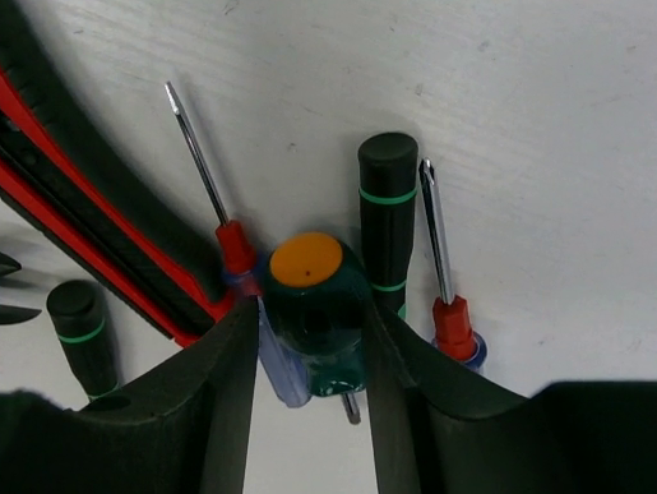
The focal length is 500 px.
**The red utility knife at (38, 146) vs point (314, 480), which is nearer the lens?**
red utility knife at (38, 146)

**The tabletop at (537, 50) vs point (296, 414), which is nearer the lens?**
tabletop at (537, 50)

**The orange-capped green screwdriver at (305, 269) vs point (473, 405), which is nearer the lens?**
point (473, 405)

**For this image, determine the depth of point (523, 197). Give it in inches.**
6.2

**i need the depth for point (366, 220)
Give it in inches.**
5.8

**So how far away from us is point (653, 35) in this picture? Give it in inches.**
5.2

**So how far away from us is point (646, 148) in this picture? Give it in inches.**
5.9

**Distance between the red utility knife at (38, 146) and the tabletop at (537, 50) please
Give it in inches.**
5.3

